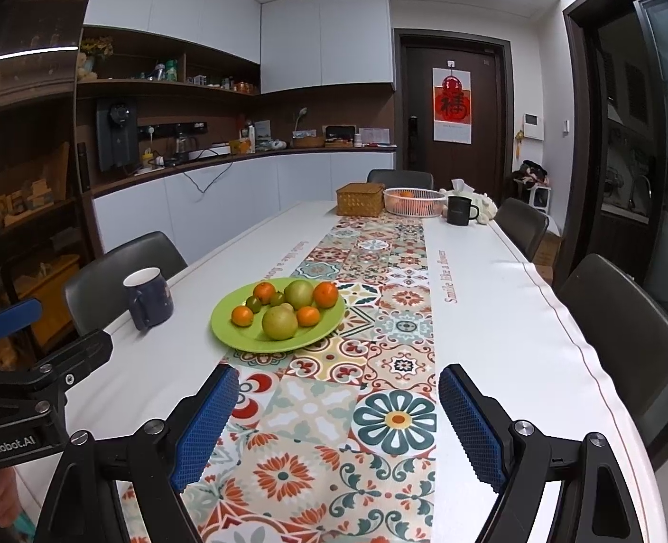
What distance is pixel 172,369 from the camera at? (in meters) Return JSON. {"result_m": 0.360}
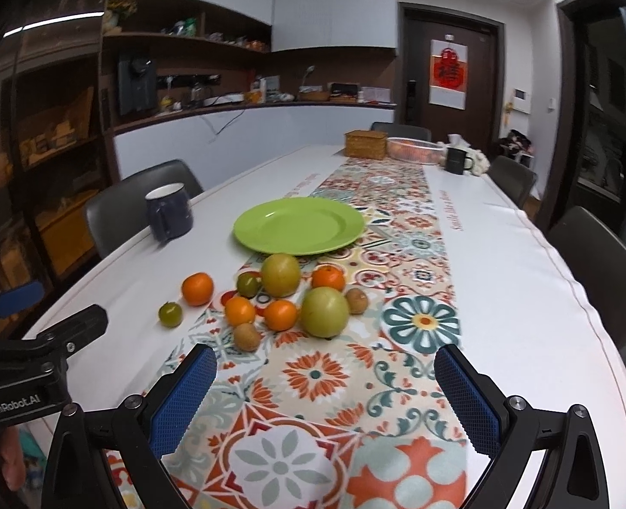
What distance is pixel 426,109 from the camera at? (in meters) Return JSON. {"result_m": 2.047}
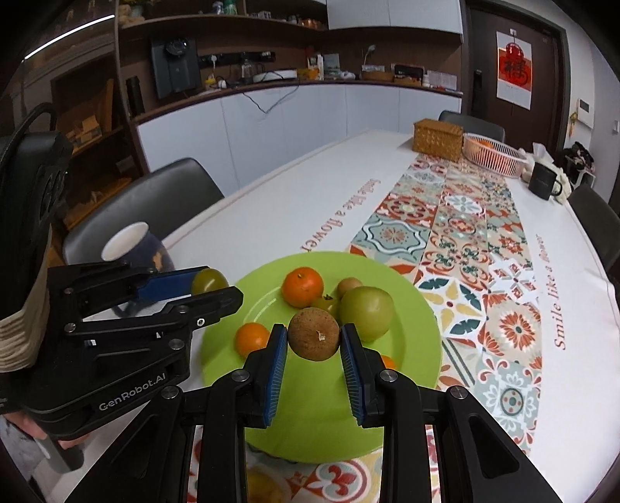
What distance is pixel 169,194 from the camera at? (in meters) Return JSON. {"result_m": 0.417}
